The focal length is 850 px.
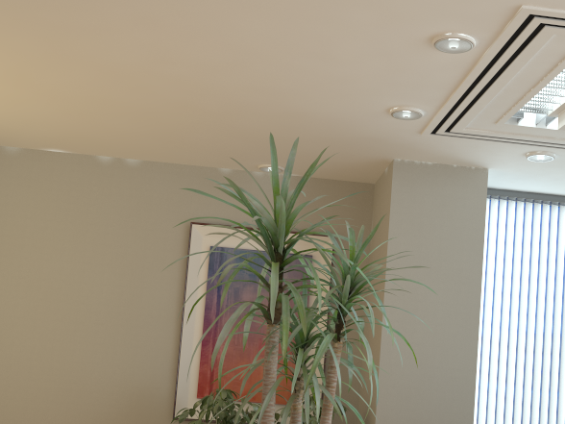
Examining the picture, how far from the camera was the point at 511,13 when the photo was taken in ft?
13.5

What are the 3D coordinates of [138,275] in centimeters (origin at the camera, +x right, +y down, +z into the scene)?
(-126, 56, 755)

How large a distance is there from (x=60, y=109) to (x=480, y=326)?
397 centimetres

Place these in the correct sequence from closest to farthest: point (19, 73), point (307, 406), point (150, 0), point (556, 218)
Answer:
1. point (307, 406)
2. point (150, 0)
3. point (19, 73)
4. point (556, 218)

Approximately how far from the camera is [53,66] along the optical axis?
5.51m

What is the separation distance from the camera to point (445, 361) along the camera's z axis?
21.7 ft

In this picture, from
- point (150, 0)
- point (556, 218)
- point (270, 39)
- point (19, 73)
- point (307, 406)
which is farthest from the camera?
point (556, 218)

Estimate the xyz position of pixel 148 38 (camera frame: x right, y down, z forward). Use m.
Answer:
(-0.74, -0.95, 4.90)

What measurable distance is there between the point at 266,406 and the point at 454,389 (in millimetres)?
4205

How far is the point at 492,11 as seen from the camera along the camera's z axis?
4.12 meters

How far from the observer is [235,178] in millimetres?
7756

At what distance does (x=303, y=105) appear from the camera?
5783 millimetres

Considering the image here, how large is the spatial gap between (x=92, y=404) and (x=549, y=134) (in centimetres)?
438

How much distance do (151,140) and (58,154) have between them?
1123 millimetres

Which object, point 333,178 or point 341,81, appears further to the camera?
point 333,178

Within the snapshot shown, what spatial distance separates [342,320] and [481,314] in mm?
4927

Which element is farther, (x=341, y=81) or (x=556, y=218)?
(x=556, y=218)

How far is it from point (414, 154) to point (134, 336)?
290cm

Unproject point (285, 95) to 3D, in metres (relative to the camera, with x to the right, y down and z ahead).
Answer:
(0.03, -0.75, 5.62)

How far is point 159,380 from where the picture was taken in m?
7.38

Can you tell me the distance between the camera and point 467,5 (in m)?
4.08

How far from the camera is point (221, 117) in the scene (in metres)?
6.24
